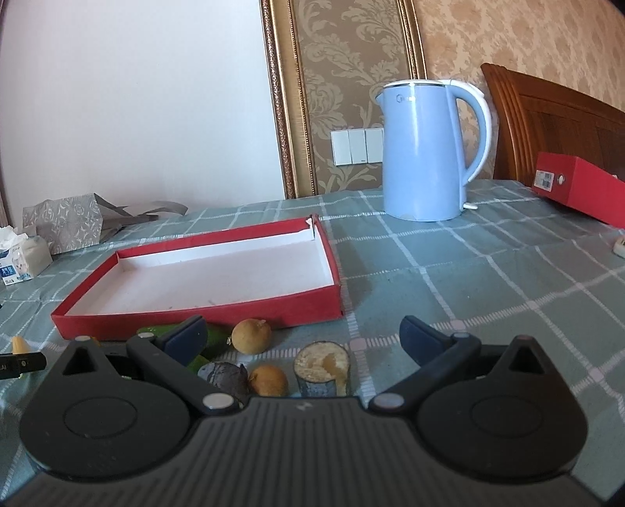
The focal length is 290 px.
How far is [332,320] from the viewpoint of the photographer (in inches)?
9.86

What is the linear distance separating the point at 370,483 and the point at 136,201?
971 millimetres

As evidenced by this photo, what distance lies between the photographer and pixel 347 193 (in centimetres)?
64.2

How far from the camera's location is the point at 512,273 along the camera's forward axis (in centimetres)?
26.5

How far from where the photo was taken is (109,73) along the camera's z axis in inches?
25.80

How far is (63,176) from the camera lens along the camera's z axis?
2.508 feet

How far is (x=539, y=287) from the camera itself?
23.2 cm

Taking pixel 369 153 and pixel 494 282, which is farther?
pixel 369 153

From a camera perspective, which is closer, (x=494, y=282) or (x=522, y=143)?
(x=494, y=282)

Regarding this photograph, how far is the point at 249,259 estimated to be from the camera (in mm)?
378

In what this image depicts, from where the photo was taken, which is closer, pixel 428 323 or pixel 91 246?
pixel 428 323

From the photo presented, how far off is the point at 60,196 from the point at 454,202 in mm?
1209

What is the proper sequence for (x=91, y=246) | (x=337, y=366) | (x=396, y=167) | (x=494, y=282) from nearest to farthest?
1. (x=337, y=366)
2. (x=494, y=282)
3. (x=396, y=167)
4. (x=91, y=246)

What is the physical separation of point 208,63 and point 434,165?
0.675 m

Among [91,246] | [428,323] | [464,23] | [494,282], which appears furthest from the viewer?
[464,23]

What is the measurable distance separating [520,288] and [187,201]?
84.4 centimetres

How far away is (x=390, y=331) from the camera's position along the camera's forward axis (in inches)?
8.92

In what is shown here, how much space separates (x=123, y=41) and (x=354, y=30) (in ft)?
2.340

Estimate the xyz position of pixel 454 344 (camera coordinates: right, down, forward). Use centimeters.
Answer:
(4.8, 3.1, 8.0)

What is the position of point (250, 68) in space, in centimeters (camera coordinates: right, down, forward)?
(-14.7, -50.0, 69.5)

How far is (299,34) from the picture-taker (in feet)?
1.927

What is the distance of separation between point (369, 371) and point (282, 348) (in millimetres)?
72

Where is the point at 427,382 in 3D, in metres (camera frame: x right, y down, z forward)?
(0.031, 0.033, 0.062)
